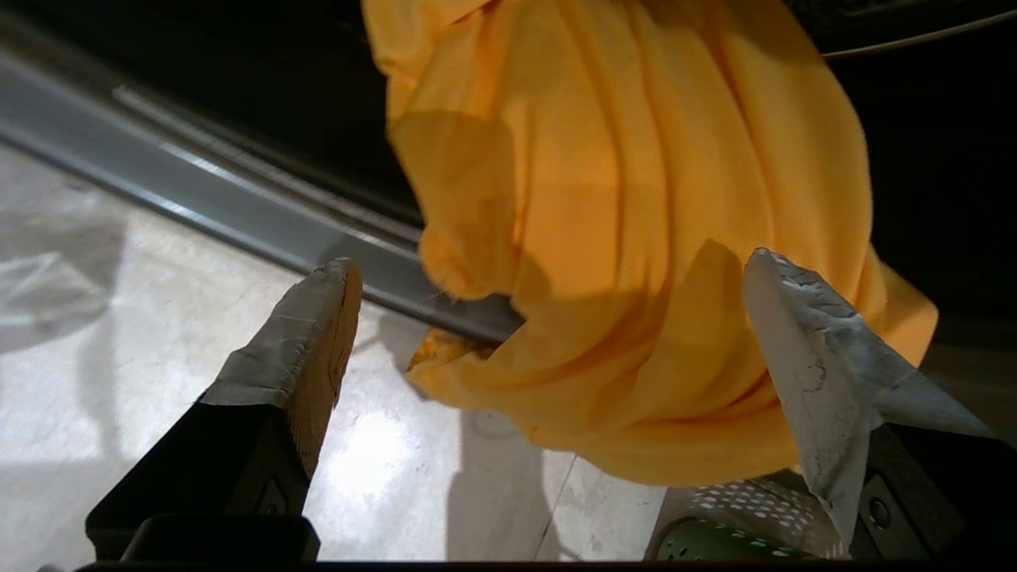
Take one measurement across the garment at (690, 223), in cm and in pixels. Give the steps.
Real size ≈ 14.2 cm
Endpoints: (421, 256), (872, 202)
Size in the image = √((872 - 421)² + (256 - 202)²) = 454 px
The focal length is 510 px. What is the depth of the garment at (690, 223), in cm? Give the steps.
Depth = focal length · real size / size in the image = 510 · 14.2 / 454 = 16.0 cm
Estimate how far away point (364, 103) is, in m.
0.213
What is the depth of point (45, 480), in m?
0.478
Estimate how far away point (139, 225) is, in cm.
51.2
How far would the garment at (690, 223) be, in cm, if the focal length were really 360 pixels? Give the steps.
Depth = focal length · real size / size in the image = 360 · 14.2 / 454 = 11.3 cm
